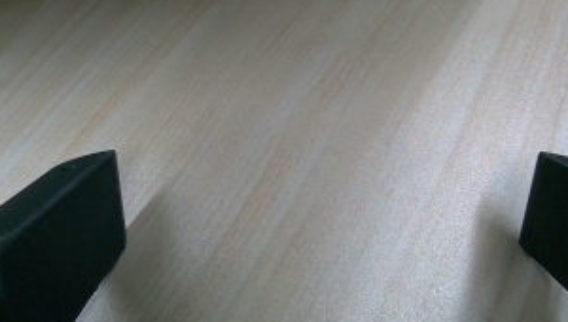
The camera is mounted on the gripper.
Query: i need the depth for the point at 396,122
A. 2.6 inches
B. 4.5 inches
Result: B. 4.5 inches
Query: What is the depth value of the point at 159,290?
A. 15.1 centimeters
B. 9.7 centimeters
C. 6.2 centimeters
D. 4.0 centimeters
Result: B. 9.7 centimeters
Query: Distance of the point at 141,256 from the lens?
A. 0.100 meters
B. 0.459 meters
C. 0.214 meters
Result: A. 0.100 meters
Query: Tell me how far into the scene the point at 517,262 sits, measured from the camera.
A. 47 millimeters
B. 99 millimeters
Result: B. 99 millimeters
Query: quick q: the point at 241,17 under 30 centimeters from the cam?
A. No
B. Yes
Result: B. Yes
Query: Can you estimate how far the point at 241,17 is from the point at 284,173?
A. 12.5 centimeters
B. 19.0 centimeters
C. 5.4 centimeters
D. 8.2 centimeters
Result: C. 5.4 centimeters
